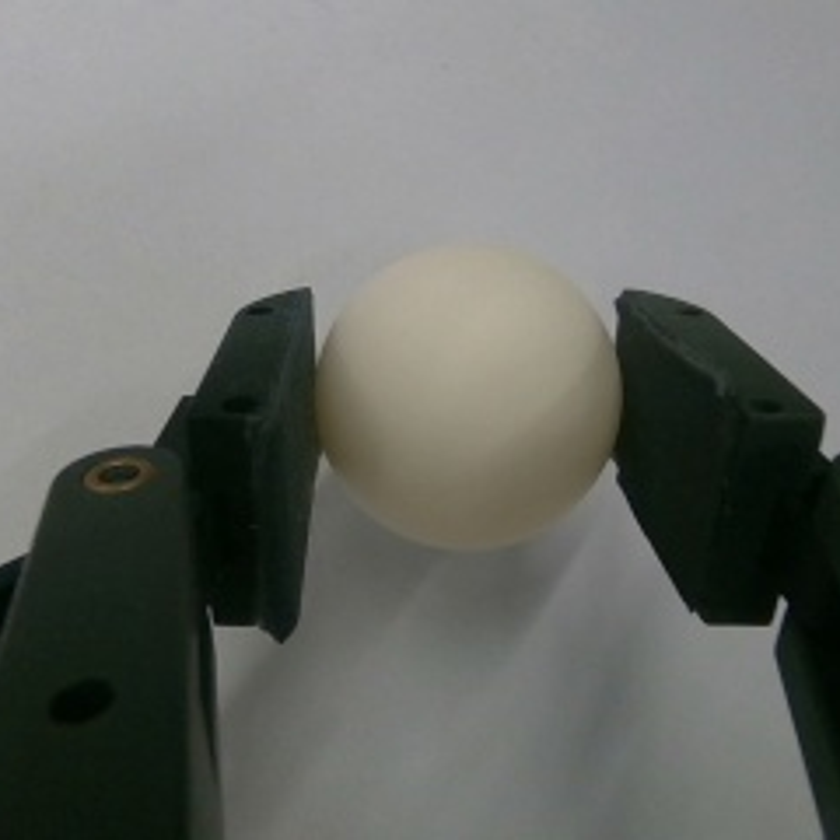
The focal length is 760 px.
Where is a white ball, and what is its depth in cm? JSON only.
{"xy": [470, 379], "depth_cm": 8.8}
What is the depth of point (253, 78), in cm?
16.0
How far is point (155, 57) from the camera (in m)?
0.159
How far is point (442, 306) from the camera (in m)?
0.092
